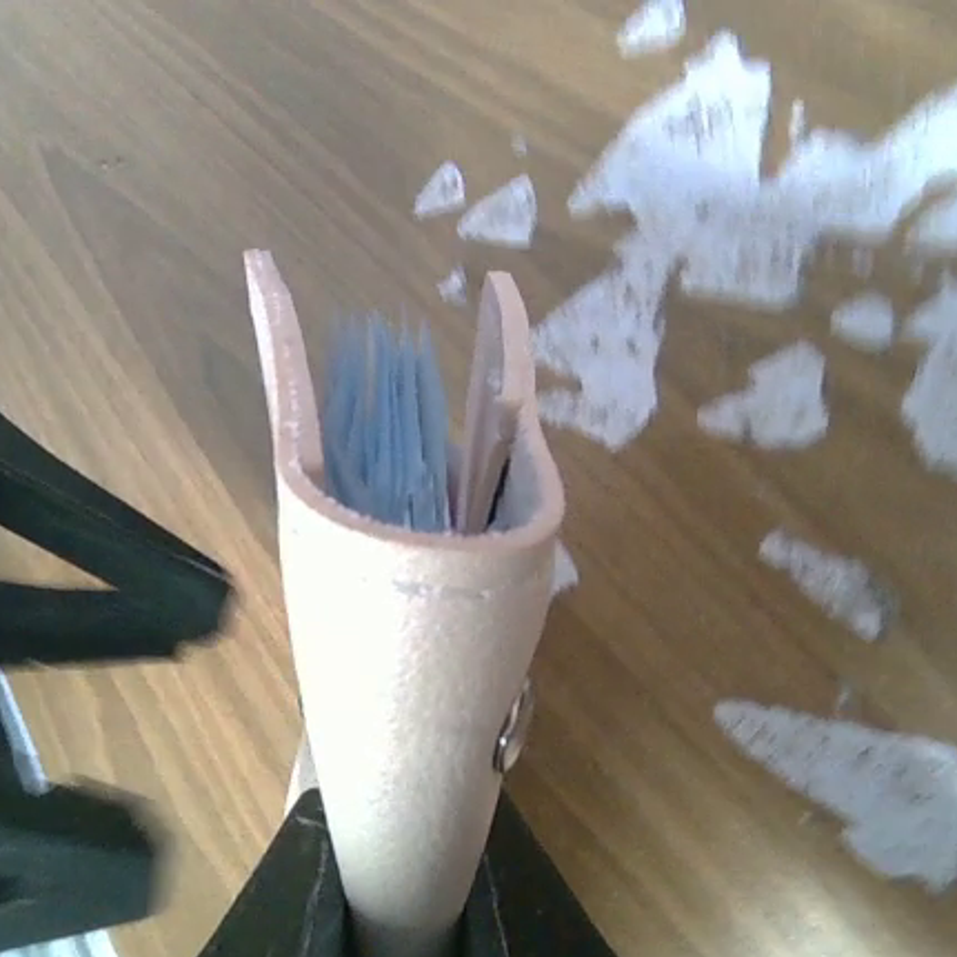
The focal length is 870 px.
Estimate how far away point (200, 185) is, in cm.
22.3
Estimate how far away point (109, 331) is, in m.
0.25
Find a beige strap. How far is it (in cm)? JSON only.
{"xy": [418, 627], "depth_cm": 5.2}
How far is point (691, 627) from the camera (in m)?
0.13
